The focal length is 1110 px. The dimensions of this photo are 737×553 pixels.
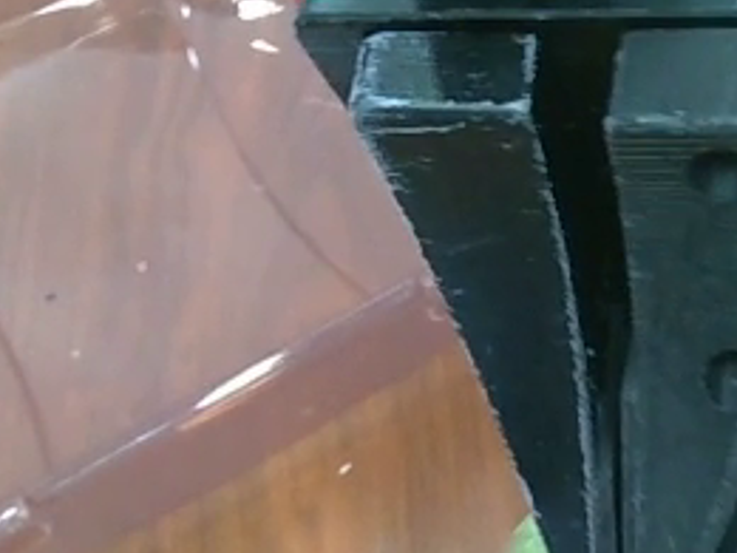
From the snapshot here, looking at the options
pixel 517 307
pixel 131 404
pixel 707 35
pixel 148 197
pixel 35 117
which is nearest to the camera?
pixel 707 35

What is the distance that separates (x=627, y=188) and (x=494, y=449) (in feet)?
1.171

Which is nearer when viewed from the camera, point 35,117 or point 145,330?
point 145,330

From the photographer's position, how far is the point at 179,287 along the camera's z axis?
54.4 cm

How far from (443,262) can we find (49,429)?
0.402 meters

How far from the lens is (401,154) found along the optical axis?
0.420 feet

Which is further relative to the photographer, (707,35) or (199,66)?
(199,66)

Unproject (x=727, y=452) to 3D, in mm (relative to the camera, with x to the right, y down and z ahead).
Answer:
(47, 23, 139)

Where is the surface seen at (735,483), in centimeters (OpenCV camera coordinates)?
(4.9, 2.8, 14.2)

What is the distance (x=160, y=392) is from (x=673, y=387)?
15.58 inches

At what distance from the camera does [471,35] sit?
0.125 m

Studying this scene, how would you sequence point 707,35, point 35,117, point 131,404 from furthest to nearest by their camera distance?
point 35,117, point 131,404, point 707,35

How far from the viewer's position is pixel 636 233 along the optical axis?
12.4 cm

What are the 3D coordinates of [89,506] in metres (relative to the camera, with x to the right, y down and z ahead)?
(-0.089, 0.075, 0.374)

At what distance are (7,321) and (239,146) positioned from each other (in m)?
0.139

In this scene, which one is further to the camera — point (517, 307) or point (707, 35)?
point (517, 307)

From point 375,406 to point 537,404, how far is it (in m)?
0.345

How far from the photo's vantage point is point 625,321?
0.142m

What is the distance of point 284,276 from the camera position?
538mm

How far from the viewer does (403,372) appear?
0.479 metres

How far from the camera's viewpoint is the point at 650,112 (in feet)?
0.368

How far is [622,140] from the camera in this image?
11.5cm

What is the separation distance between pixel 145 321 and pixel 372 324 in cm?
16.9
